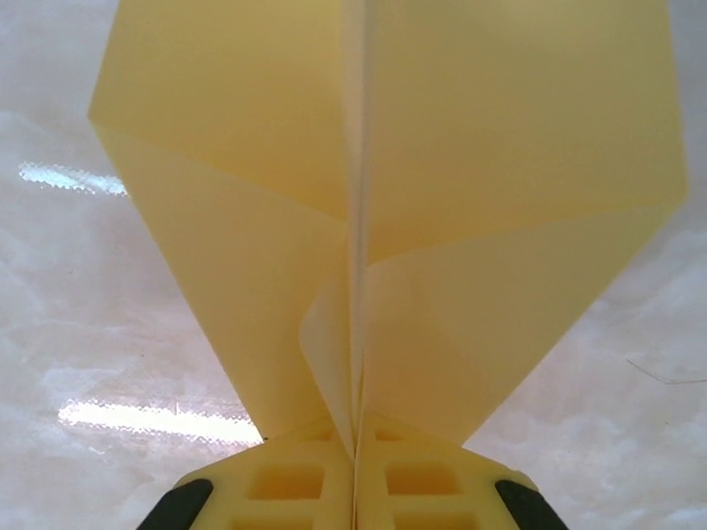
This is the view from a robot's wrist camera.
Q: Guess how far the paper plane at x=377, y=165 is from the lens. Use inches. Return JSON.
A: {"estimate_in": 4.4}
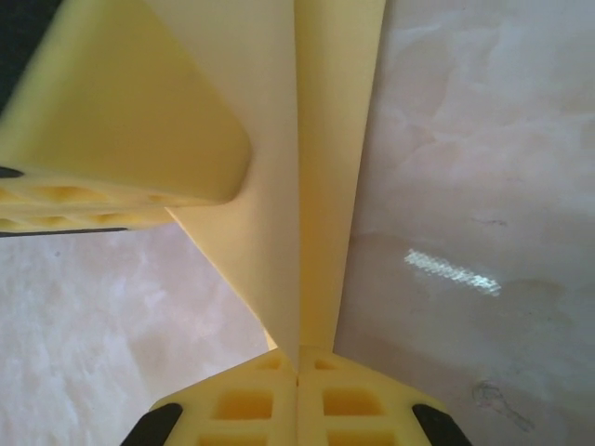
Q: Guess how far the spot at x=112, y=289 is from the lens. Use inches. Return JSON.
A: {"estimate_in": 7.0}
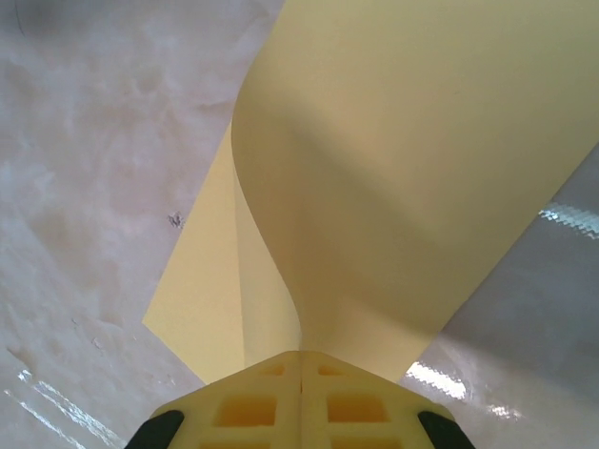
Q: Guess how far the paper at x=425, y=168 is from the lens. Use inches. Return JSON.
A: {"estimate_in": 4.2}
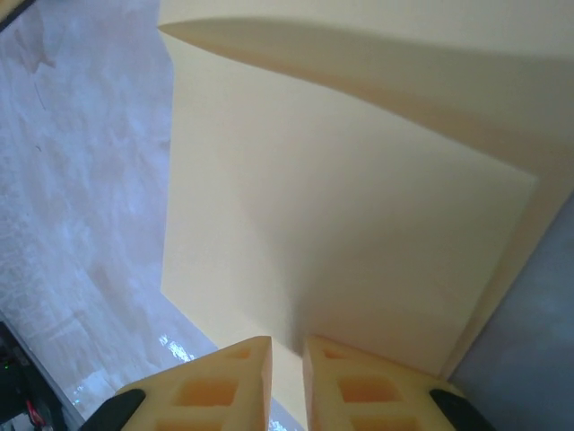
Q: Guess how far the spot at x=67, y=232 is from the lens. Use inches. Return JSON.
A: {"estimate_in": 7.1}
